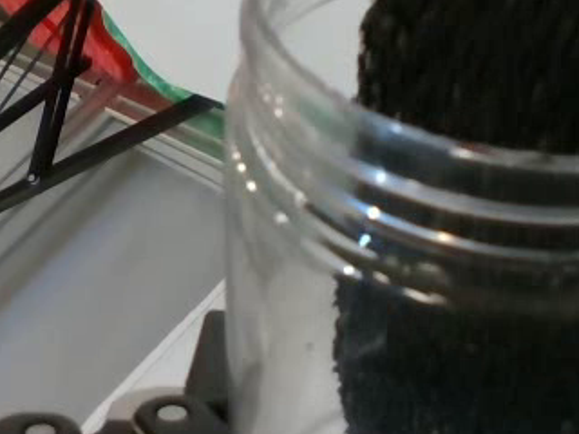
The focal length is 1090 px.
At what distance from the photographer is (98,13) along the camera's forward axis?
1.058m

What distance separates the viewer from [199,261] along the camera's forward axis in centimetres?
101.4

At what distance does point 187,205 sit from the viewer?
3.557 ft

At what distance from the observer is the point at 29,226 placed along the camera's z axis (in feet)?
3.746

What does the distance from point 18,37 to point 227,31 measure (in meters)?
0.337

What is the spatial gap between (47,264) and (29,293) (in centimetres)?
3.8

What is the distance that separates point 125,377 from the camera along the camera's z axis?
3.130 ft

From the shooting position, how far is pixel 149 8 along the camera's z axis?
744mm

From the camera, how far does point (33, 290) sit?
111.3 cm

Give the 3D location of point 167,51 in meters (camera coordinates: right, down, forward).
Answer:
(-0.088, -0.120, 0.785)

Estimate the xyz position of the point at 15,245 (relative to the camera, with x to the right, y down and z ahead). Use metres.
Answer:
(-0.288, 0.030, 1.135)

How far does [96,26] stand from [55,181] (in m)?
0.284

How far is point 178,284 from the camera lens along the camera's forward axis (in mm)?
1006

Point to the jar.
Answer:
(491, 263)
